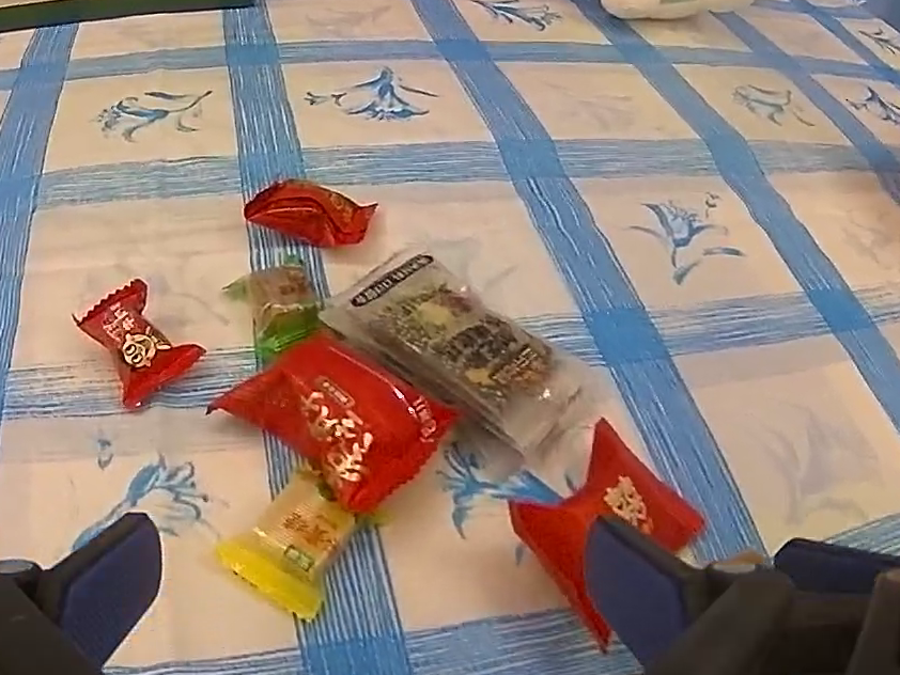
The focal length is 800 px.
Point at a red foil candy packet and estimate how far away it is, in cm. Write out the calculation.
Position in the image: (149, 358)
Endpoints: (105, 296), (168, 383)
Apparent size = sqrt((168 - 105)^2 + (383 - 296)^2) = 107 px
Real size: about 3.6 cm
Distance = focal length * real size / apparent size = 800 * 3.6 / 107 = 26.9 cm
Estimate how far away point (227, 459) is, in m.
0.24
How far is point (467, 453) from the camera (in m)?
0.25
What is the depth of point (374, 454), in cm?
21.9
